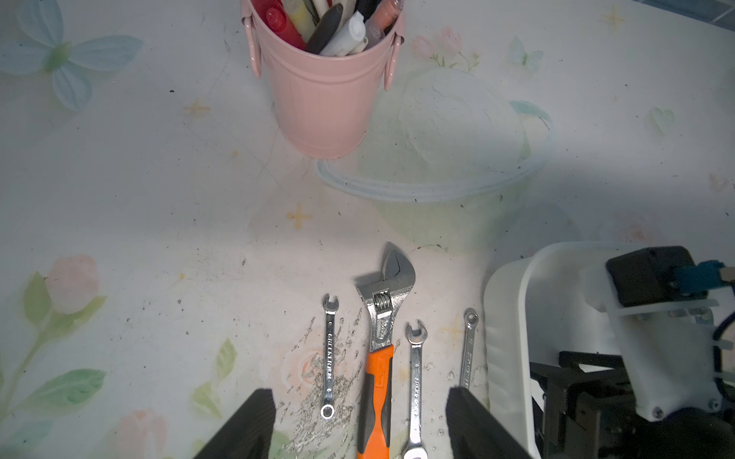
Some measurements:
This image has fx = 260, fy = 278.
### How far off is the slimmer silver wrench at 330,306 from the hand's fingertips?
That's about 14.9 centimetres.

